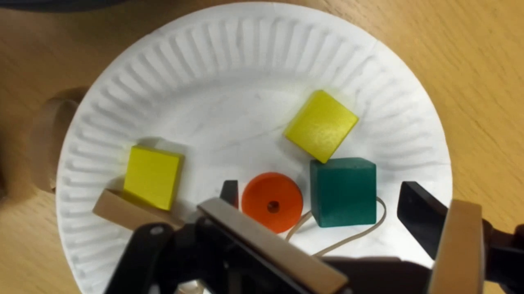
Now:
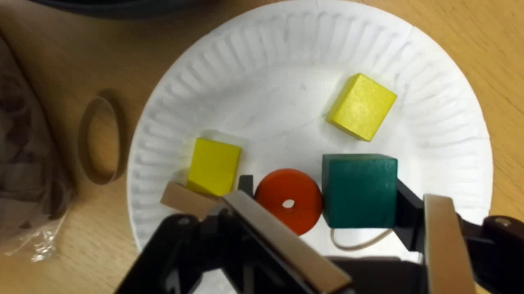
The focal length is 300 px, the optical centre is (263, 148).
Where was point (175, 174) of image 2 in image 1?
[112, 181]
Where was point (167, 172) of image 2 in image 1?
[103, 178]
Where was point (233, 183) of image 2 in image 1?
[174, 193]
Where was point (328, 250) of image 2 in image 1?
hidden
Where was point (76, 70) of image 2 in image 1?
[8, 61]
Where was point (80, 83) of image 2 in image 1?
[12, 76]
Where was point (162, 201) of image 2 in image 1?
[94, 210]
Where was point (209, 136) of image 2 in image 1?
[151, 144]
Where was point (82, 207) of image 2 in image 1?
[14, 209]
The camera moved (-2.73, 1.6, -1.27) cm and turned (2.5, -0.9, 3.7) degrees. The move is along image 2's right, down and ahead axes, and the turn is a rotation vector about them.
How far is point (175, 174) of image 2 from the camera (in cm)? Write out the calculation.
Match in image 1: (112, 181)
Lens distortion: small
With the camera's turn undone = (112, 181) rotated by (-2.5, 0.9, -3.7) degrees = (120, 204)
Disparity in x = 120 - 175 = -55 px
Pixels from centre = 120 - 263 = -143 px
Depth = (focal length * move right - pixels from centre * move ahead) / disparity = (300 * (-2.73) - (-143) * (-1.27)) / (-55) = (-819 - 181.61) / (-55) = -1000.61 / (-55) = 18.2 cm
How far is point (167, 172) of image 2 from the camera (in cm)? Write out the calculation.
Match in image 1: (103, 178)
Lens distortion: small
With the camera's turn undone = (103, 178) rotated by (-2.5, 0.9, -3.7) degrees = (111, 201)
Disparity in x = 111 - 167 = -56 px
Pixels from centre = 111 - 263 = -152 px
Depth = (focal length * move right - pixels from centre * move ahead) / disparity = (300 * (-2.73) - (-152) * (-1.27)) / (-56) = (-819 - 193.04) / (-56) = -1012.04 / (-56) = 18.1 cm
